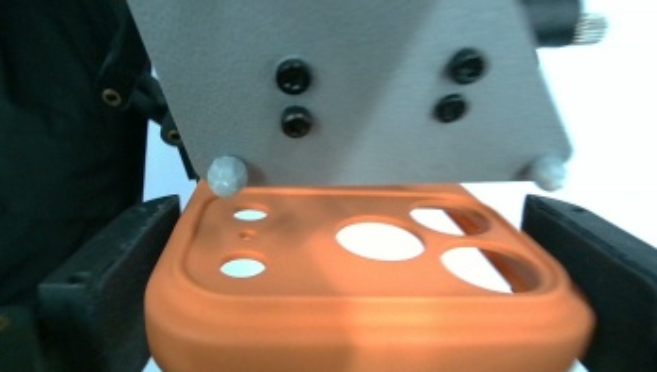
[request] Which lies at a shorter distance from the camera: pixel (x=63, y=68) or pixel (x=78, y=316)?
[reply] pixel (x=78, y=316)
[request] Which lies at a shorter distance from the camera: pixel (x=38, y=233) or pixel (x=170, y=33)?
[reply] pixel (x=170, y=33)
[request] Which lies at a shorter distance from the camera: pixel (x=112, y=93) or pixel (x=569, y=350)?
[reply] pixel (x=569, y=350)
